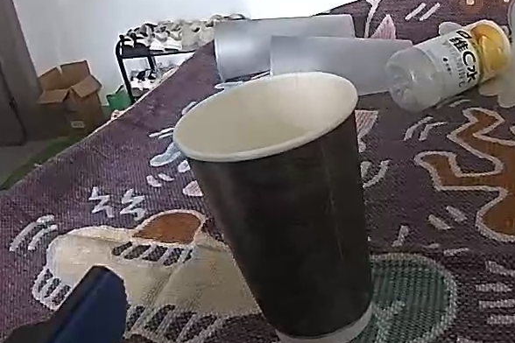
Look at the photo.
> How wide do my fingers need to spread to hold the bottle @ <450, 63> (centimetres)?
5.9 cm
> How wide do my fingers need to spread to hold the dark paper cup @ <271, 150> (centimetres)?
6.9 cm
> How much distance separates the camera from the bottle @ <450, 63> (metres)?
0.509 m
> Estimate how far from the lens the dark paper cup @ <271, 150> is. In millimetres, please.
209 mm
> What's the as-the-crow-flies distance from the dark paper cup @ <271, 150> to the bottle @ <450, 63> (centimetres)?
33.4 cm
